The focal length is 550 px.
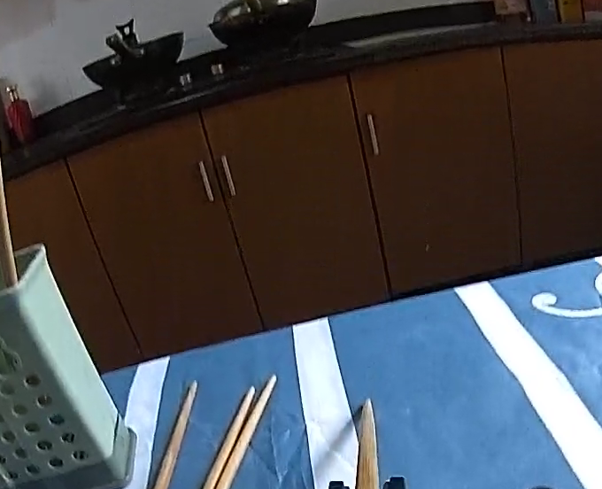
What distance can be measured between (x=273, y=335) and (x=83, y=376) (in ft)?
0.53

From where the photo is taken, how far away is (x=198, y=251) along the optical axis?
146.0cm

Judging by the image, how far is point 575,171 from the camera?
56.68 inches

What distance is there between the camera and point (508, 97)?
1.36 meters

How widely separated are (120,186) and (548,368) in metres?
1.26

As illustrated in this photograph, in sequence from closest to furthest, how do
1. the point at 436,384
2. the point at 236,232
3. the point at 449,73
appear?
the point at 436,384 < the point at 449,73 < the point at 236,232

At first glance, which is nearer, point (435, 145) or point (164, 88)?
point (435, 145)

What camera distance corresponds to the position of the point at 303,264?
1498 mm

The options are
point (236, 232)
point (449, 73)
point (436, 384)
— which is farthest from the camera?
point (236, 232)

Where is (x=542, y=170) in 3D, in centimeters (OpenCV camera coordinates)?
(66.7, -23.2, 143.6)

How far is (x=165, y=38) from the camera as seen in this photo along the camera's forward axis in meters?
1.46

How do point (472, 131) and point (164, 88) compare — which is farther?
point (164, 88)

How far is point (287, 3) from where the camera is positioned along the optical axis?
1427 millimetres

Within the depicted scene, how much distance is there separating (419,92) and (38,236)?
1072mm

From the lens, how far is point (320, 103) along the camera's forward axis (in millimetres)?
1345

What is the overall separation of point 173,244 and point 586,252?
4.023ft

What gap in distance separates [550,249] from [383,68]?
0.73 meters

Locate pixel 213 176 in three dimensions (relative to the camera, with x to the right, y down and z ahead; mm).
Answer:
(-223, -177, 1389)

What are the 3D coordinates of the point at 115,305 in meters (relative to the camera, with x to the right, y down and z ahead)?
(-0.529, 0.154, 1.491)

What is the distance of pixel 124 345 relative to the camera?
5.053ft

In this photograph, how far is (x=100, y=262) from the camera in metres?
1.44

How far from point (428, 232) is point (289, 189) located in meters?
0.40
